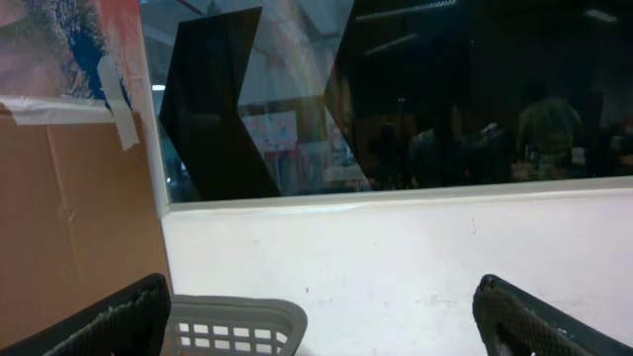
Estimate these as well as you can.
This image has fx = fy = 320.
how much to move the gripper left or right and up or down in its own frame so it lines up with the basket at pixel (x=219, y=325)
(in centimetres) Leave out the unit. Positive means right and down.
[-14.7, 33.0]
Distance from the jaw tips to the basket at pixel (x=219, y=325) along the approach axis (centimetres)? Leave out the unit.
25.6
